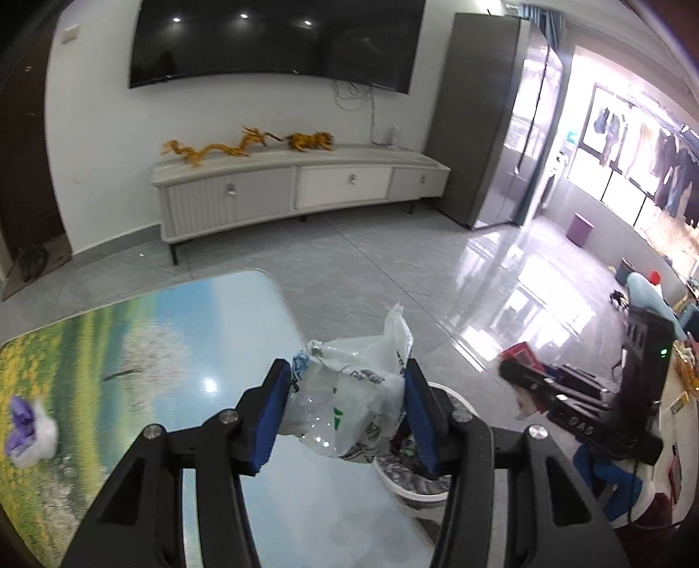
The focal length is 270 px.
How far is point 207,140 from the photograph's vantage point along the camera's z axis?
997mm

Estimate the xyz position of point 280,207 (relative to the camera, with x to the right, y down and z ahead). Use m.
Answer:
(-0.310, -0.409, 1.192)

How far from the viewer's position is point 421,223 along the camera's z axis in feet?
5.632

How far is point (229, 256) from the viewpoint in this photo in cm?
113.1

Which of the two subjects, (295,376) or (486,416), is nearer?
(295,376)

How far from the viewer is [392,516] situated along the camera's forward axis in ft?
0.565

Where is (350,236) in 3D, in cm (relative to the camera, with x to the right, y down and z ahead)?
(2.4, -31.2, 141.8)

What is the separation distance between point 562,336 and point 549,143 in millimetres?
1772

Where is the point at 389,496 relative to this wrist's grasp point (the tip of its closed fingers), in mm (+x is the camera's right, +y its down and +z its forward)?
(39, 145, 57)

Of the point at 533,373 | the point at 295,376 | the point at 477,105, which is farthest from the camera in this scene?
the point at 477,105

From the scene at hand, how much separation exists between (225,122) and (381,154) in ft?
2.946

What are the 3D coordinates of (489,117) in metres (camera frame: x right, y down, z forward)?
(0.938, -1.161, 1.289)

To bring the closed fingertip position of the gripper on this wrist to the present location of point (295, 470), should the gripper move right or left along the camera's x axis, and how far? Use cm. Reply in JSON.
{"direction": "left", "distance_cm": 4.4}

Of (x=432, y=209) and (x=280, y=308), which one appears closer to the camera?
(x=280, y=308)

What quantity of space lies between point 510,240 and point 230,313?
224.3 cm

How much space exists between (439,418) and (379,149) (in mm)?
1750

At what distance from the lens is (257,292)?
34.8 centimetres

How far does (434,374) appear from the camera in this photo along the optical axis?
840 millimetres

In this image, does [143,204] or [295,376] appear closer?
[295,376]

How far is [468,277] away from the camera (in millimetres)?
1330

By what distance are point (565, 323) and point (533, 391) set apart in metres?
1.549

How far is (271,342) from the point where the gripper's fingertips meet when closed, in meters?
0.185

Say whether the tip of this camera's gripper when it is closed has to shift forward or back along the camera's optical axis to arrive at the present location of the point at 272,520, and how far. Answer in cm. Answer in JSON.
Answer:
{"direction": "forward", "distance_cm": 2.6}

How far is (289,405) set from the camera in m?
0.107

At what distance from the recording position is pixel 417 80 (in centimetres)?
135.3

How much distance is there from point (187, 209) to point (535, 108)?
230.6cm

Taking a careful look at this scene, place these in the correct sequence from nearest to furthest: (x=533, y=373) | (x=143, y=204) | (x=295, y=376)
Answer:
(x=295, y=376) → (x=533, y=373) → (x=143, y=204)
